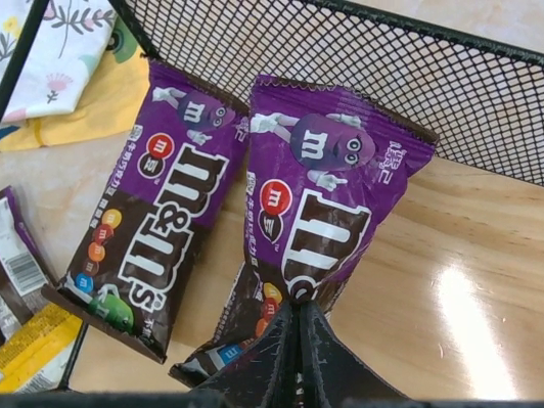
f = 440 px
In the real world, how wide is the bag?
Answer:
Maybe 4.7cm.
